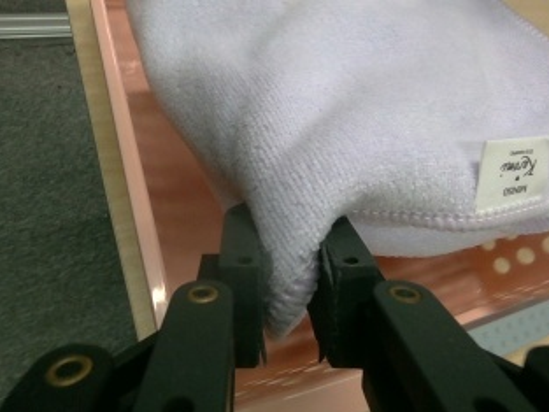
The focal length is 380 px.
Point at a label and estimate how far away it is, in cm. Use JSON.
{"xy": [514, 172], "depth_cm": 12.7}
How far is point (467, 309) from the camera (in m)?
0.229
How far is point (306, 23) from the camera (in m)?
0.123
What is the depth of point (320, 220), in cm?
8.9
